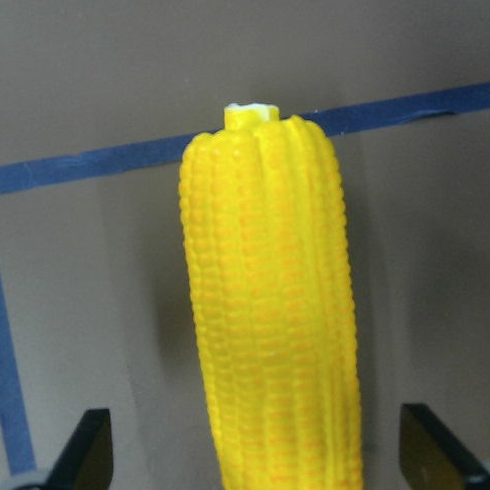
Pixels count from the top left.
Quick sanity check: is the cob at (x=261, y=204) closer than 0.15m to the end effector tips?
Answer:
yes
